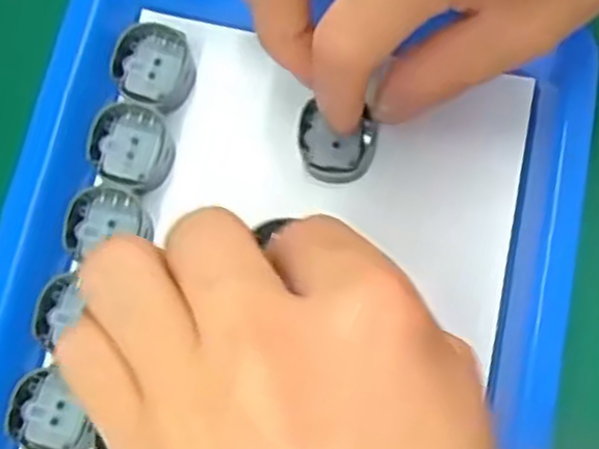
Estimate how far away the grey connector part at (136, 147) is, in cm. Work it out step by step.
Edges: (133, 103), (133, 190)
Actual size ≈ 2.9 cm
Size in the image = 190 − 103 = 87 px
Focal length ≈ 770 px
Distance = focal length × actual size ÷ size in the image = 770 × 2.9 ÷ 87 = 25.7 cm
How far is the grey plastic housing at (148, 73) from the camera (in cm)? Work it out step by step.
Edges: (161, 24), (161, 112)
Actual size ≈ 3.0 cm
Size in the image = 112 − 24 = 88 px
Distance = focal length × actual size ÷ size in the image = 770 × 3.0 ÷ 88 = 26.2 cm
